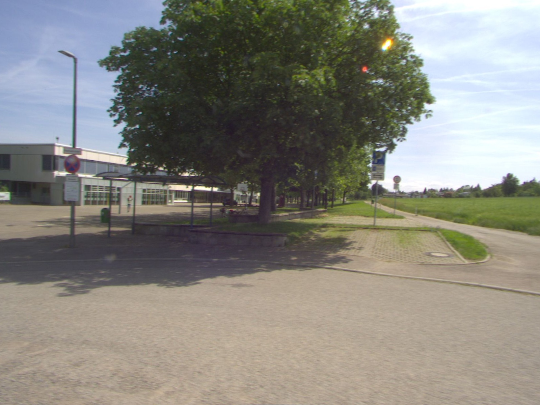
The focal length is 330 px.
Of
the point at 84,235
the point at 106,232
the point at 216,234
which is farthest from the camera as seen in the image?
the point at 106,232

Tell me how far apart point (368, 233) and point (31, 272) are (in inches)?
440

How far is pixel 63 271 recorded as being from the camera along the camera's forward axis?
783 centimetres

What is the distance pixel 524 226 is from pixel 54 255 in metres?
20.5

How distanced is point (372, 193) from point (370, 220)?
23.1 meters

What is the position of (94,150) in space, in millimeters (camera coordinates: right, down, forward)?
(-26754, -7567, 51233)

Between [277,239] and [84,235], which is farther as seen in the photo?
[84,235]

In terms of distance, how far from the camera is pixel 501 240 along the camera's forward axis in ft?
41.6

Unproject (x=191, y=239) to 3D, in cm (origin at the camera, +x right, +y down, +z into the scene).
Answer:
(-280, 129, 1194)

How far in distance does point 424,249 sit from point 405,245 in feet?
2.17

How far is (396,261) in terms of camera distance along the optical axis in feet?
29.2

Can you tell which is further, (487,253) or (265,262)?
(487,253)

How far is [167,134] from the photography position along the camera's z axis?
1165 centimetres

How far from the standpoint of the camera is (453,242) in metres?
11.3

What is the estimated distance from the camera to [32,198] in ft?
165

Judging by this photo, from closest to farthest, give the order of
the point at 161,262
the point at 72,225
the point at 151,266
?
the point at 151,266
the point at 161,262
the point at 72,225

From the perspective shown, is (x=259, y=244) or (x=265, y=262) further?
(x=259, y=244)

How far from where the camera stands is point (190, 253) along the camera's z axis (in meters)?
9.98

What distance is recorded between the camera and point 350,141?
39.9 ft

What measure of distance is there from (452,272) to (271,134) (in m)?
5.45

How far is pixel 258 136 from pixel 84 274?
17.7ft

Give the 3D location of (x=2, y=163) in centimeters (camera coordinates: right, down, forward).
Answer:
(-3965, -552, 5008)

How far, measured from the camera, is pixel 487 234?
48.4ft
